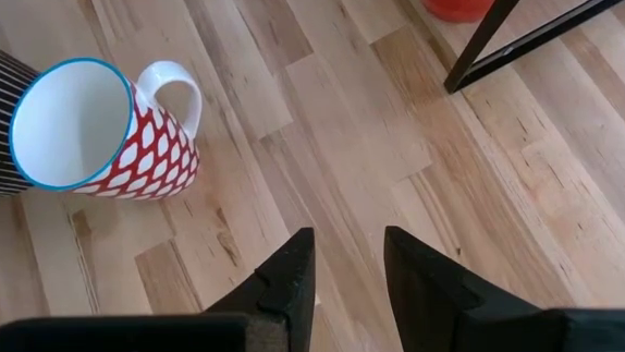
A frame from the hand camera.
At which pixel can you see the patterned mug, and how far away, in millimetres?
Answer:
96,128, 253 millimeters
